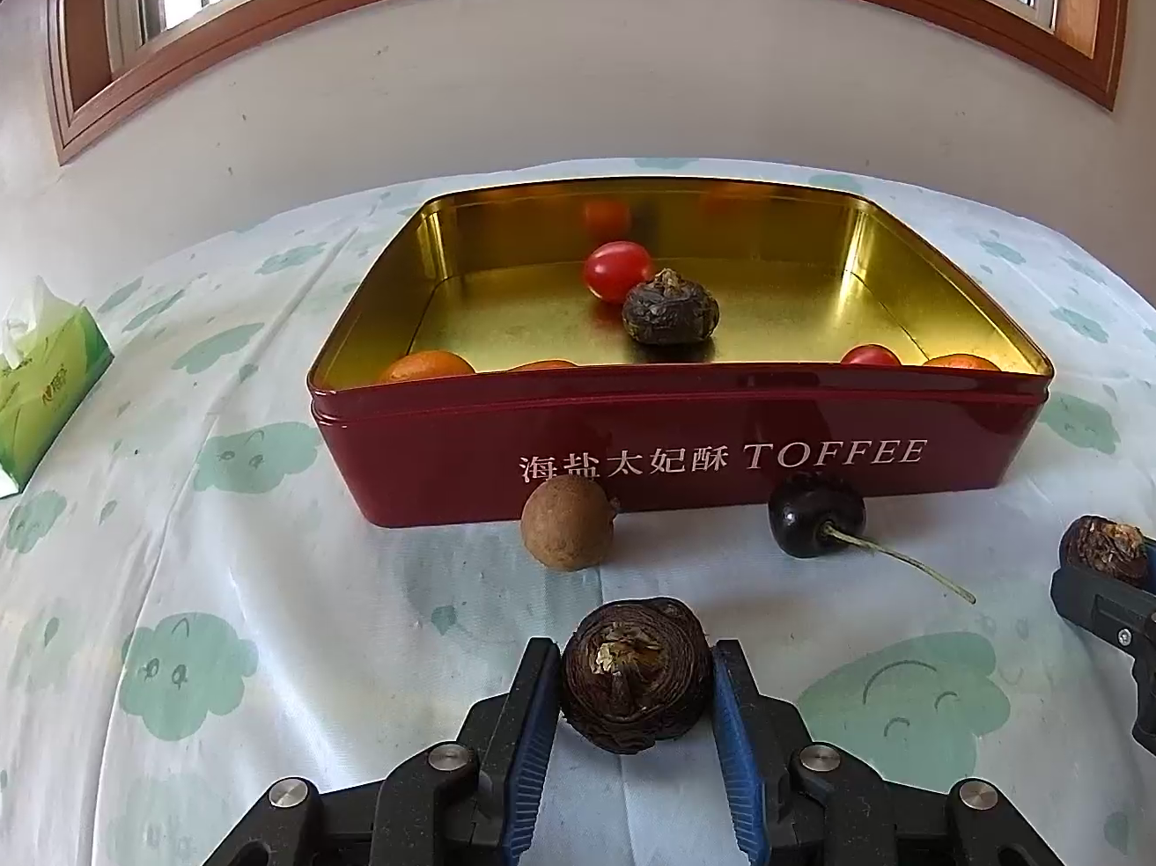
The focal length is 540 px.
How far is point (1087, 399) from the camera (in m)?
0.216
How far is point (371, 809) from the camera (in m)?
0.069
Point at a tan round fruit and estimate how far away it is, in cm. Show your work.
Pixel: (567, 519)
Edge pixels: (563, 569), (570, 475)
Size in the image = √((570 - 563)² + (569 - 475)²) = 94 px
Physical size ≈ 2.4 cm
Distance = focal length · physical size / size in the image = 540 · 2.4 / 94 = 13.8 cm
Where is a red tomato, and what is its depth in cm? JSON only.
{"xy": [616, 265], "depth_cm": 22.4}
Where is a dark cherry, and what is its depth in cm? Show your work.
Pixel: (812, 500)
Edge pixels: (802, 472), (829, 552)
Size in the image = √((829 - 802)² + (552 - 472)²) = 84 px
Physical size ≈ 2.3 cm
Distance = focal length · physical size / size in the image = 540 · 2.3 / 84 = 14.8 cm
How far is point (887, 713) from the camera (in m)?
0.120
